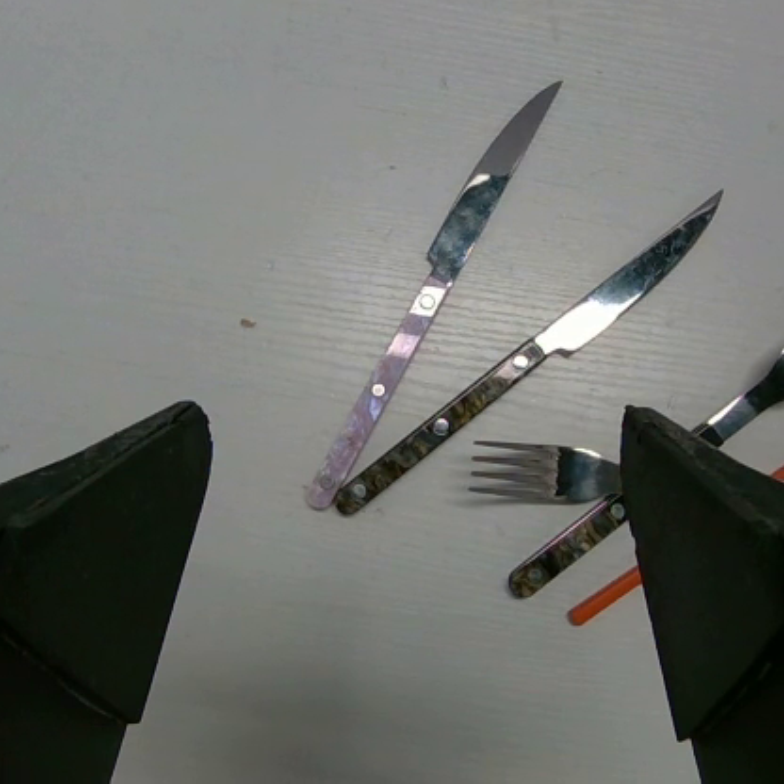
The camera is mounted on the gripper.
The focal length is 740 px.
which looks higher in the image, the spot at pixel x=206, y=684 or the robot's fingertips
the robot's fingertips
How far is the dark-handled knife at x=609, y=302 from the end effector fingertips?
~21.7 centimeters
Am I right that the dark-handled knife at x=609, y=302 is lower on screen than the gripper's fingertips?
no
